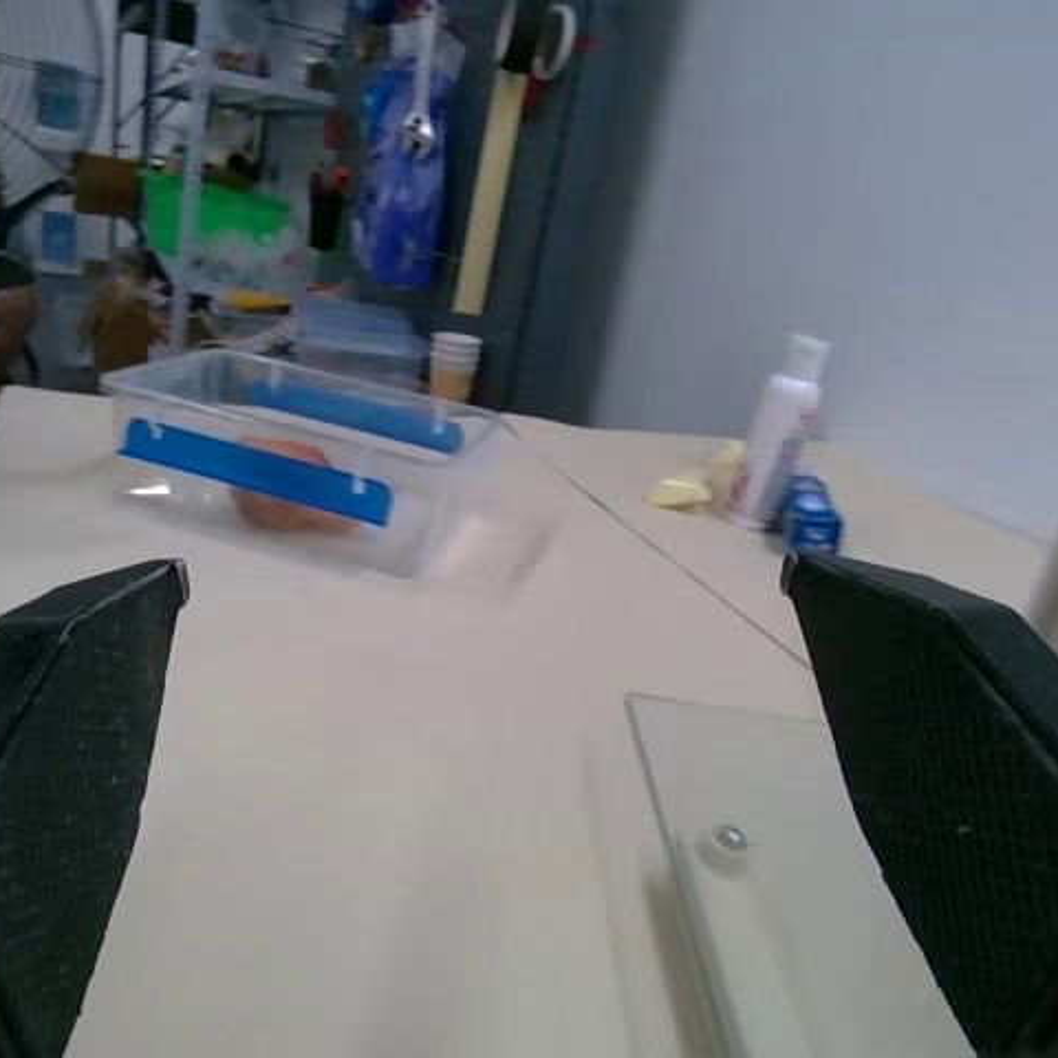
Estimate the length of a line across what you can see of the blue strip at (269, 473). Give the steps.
Physical size: about 14.2 cm
Edges: (126, 435), (391, 507)
Apparent size = sqrt((391 - 126)^2 + (507 - 435)^2) = 275 px
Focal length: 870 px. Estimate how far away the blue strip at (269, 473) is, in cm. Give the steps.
Distance from the camera = focal length * physical size / apparent size = 870 * 14.2 / 275 = 44.9 cm
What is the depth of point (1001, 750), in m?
0.065
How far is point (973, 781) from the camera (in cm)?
6.8
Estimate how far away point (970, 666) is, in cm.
6.9
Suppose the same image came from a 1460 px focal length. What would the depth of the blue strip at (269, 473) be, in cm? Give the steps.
Distance from the camera = focal length * physical size / apparent size = 1460 * 14.2 / 275 = 75.4 cm
